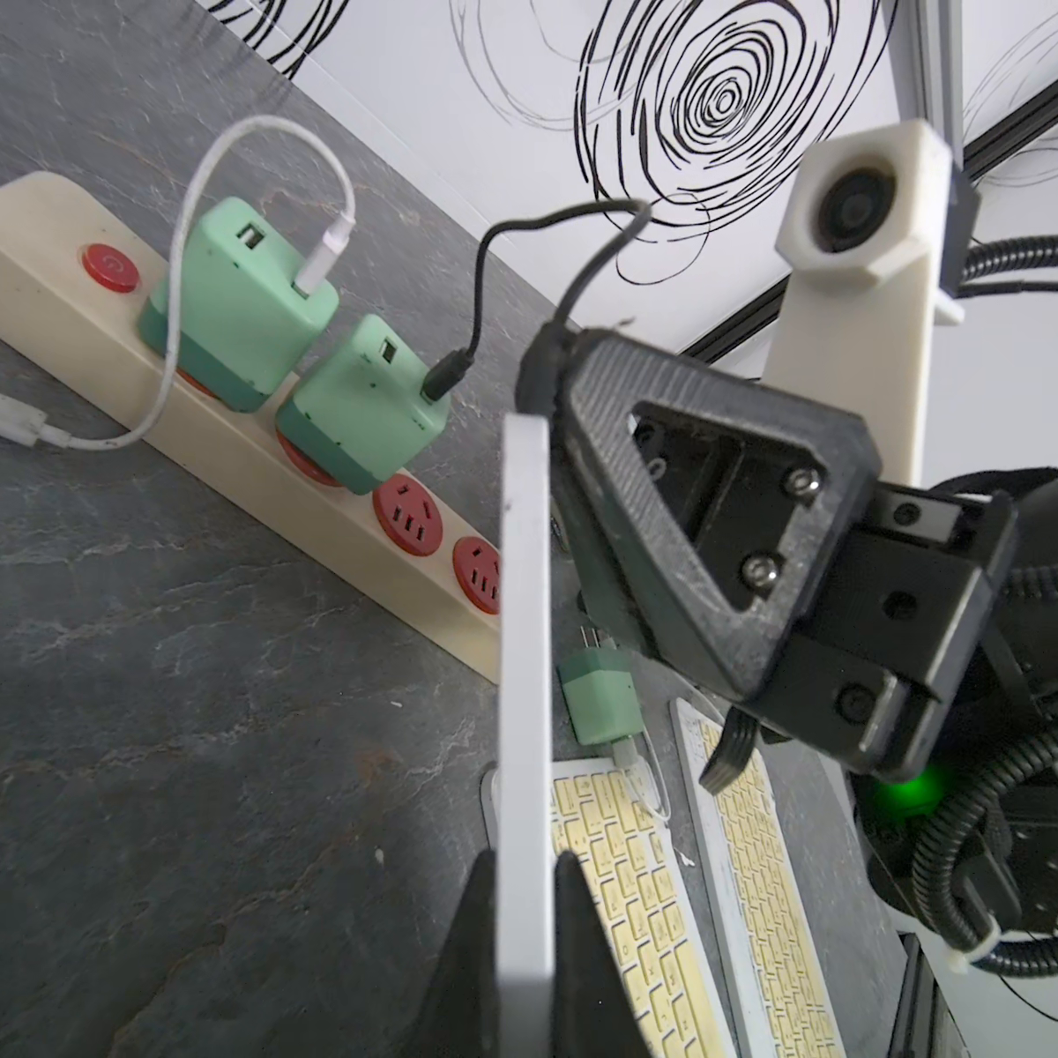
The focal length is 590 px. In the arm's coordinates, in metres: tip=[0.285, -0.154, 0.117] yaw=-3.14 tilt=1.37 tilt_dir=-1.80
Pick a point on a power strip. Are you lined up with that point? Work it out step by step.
Power strip: at (49, 270)
Where the gripper would land if lowered vertically: (190, 978)
Gap right in the picture ≈ -0.118 m
Gap up in the picture ≈ 0.141 m
Picture right, in the arm's axes = (cos(yaw), sin(yaw)) = (cos(-3.14), sin(-3.14)) = (-1.000, -0.002)
Picture up, in the arm's axes = (-sin(yaw), cos(yaw)) = (0.002, -1.000)
Move = gap right × picture right + gap up × picture up = -0.118 × (-1.000, -0.002) + 0.141 × (0.002, -1.000) = (0.118, -0.141) m
Target = tip + move = (0.285, -0.154) + (0.118, -0.141) = (0.403, -0.295) m
Distance to move = √(0.118² + (-0.141)²) = 0.184 m
Lined up (within 0.02 m)? 0.184 ≥ 0.02, so no
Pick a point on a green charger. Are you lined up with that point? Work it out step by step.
Green charger: at (255, 324)
Where the gripper would land if lowered vertically: (190, 978)
Gap right in the picture ≈ -0.070 m (as if seen from straight overhead; perspective puts the point's pixel right of the landing spot)
Gap up in the picture ≈ 0.134 m
Picture right, in the arm's axes = (cos(yaw), sin(yaw)) = (cos(-3.14), sin(-3.14)) = (-1.000, -0.002)
Picture up, in the arm's axes = (-sin(yaw), cos(yaw)) = (0.002, -1.000)
Move = gap right × picture right + gap up × picture up = -0.070 × (-1.000, -0.002) + 0.134 × (0.002, -1.000) = (0.070, -0.134) m
Target = tip + move = (0.285, -0.154) + (0.070, -0.134) = (0.355, -0.288) m
Distance to move = √(0.070² + (-0.134)²) = 0.151 m
Lined up (within 0.02 m)? 0.151 ≥ 0.02, so no
